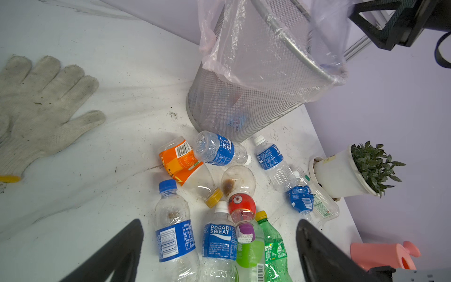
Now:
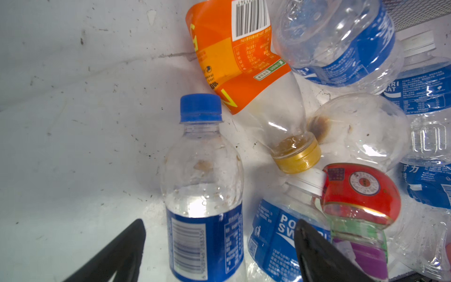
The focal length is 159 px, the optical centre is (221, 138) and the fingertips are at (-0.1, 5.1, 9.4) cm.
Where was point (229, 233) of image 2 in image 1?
[185, 231]
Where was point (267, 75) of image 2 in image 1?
[193, 167]
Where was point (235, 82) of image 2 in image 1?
[180, 172]
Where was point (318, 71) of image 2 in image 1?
[213, 162]
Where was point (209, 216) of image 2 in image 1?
[175, 223]
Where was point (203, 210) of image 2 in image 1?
[172, 223]
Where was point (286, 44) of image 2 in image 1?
[198, 155]
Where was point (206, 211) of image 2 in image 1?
[174, 223]
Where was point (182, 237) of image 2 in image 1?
[164, 238]
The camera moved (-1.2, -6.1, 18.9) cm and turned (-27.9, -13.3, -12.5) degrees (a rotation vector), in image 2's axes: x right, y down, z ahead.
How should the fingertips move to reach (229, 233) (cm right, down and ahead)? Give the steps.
In image 1: (185, 231)
Lens distortion: small
With the camera's turn undone = (185, 231) rotated by (27.9, 13.3, 12.5) degrees = (217, 139)
Parallax in y = 139 − 233 = -94 px
Pixels from centre = 139 − 138 = 1 px
Depth = (focal length × move down − pixels from centre × move ahead) ÷ parallax = (159 × (-6.1) − 1 × 18.9) ÷ (-94) = (-969.9 − 18.9) ÷ (-94) = -988.8 ÷ (-94) = 10.5 cm
Right of the camera ≈ 0.5 cm
Down from the camera ≈ 5.9 cm
From the fingertips = (right, down, depth) − fingertips = (0.5, 5.9, 10.5) − (-0.1, 5.1, 9.4) = (0.6, 0.8, 1.1) cm
Between the fingers? maybe
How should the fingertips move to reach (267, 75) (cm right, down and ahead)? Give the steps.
In image 1: (193, 167)
Lens distortion: small
With the camera's turn undone = (193, 167) rotated by (27.9, 13.3, 12.5) degrees = (233, 85)
Parallax in x = 233 − 267 = -34 px
Pixels from centre = 233 − 221 = 12 px
Depth = (focal length × move right − pixels from centre × move ahead) ÷ parallax = (159 × (-1.2) − 12 × 18.9) ÷ (-34) = (-190.8 − 226.8) ÷ (-34) = -417.6 ÷ (-34) = 12.3 cm
Right of the camera ≈ 3.6 cm
Down from the camera ≈ -4.6 cm
From the fingertips = (right, down, depth) − fingertips = (3.6, -4.6, 12.3) − (-0.1, 5.1, 9.4) = (3.7, -9.7, 2.9) cm
Between the fingers? no
